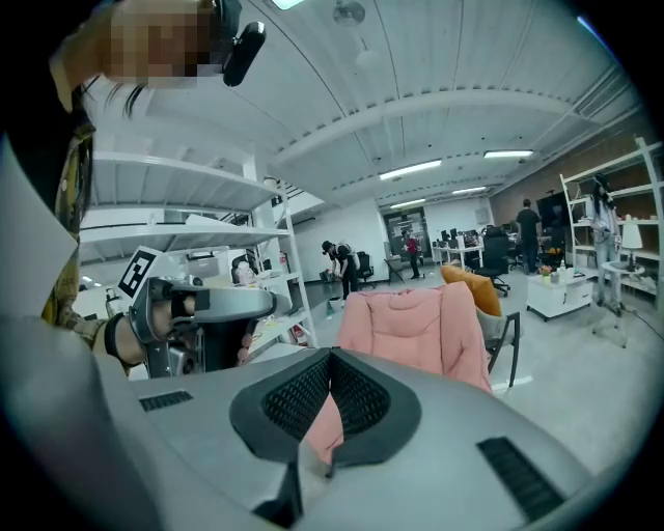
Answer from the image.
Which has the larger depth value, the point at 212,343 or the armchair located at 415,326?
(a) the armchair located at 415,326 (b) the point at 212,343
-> a
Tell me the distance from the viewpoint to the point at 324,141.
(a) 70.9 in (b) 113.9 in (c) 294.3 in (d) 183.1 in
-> a
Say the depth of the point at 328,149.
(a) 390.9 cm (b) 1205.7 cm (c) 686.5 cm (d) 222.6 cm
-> d
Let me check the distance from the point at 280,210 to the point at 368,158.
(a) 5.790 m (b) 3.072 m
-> b
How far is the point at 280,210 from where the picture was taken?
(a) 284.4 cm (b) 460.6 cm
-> b
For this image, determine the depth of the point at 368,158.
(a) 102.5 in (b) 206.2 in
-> a
